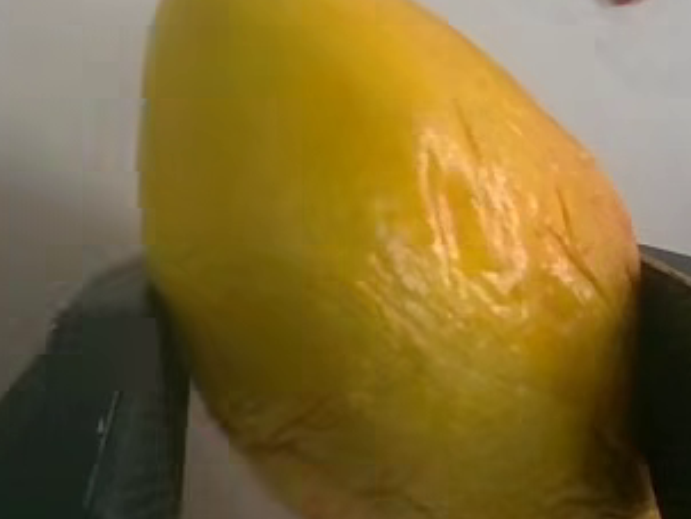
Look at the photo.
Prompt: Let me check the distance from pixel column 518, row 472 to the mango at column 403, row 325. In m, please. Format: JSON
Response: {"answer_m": 0.018}

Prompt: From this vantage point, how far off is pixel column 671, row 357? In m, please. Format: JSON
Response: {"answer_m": 0.081}

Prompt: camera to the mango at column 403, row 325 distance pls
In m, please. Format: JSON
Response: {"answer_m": 0.069}

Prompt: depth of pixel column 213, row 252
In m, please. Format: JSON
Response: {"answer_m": 0.072}

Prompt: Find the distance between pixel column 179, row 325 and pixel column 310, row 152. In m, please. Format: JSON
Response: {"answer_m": 0.020}

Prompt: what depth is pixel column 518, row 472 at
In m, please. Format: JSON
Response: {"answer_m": 0.077}

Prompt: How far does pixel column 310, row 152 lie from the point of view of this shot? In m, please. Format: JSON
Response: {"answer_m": 0.070}

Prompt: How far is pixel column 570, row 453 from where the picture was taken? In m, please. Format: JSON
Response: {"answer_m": 0.079}

